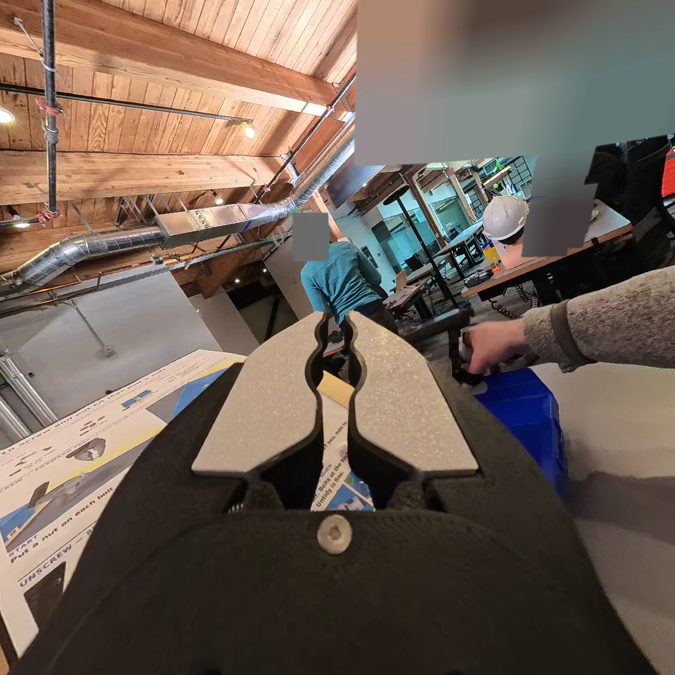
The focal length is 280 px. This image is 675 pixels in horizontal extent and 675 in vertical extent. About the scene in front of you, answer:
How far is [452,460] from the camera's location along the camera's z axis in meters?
0.065

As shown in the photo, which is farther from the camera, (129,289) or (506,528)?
(129,289)

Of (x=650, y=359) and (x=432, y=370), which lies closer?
(x=432, y=370)

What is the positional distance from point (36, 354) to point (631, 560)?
4.945m

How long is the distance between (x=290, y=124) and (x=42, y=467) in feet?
15.609

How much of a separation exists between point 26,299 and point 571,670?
4850 millimetres

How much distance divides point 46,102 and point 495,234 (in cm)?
257.2

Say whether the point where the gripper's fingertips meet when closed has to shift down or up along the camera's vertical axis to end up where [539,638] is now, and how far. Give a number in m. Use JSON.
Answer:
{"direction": "down", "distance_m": 0.051}

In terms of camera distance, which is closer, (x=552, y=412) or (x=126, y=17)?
(x=552, y=412)

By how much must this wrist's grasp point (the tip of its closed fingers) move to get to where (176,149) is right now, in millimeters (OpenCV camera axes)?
(-1818, -2113, 3051)

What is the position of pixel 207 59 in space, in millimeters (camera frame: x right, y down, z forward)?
(-1035, -2208, 2250)

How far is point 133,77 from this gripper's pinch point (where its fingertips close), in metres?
2.818

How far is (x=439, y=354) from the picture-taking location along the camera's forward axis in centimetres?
323.1

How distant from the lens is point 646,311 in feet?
0.961

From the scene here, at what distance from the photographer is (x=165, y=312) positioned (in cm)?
443.8

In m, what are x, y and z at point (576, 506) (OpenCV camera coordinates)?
(0.292, 0.207, 0.346)

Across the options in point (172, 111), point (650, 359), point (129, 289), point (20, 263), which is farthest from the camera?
point (129, 289)

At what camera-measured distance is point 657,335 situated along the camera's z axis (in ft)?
0.948

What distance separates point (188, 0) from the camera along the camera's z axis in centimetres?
201.4

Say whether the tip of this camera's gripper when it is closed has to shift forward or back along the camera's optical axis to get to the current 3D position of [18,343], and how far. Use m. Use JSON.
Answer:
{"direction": "forward", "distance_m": 3.148}

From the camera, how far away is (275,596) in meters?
0.042

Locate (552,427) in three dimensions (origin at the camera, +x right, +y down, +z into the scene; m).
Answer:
(0.304, 0.128, 0.401)

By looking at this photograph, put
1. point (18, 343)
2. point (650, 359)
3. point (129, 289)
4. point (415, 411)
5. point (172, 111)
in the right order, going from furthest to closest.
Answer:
point (129, 289), point (18, 343), point (172, 111), point (650, 359), point (415, 411)

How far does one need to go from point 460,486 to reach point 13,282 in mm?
3904

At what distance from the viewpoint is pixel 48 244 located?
321.4cm

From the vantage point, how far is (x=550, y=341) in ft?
1.218

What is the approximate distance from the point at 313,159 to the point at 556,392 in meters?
4.834
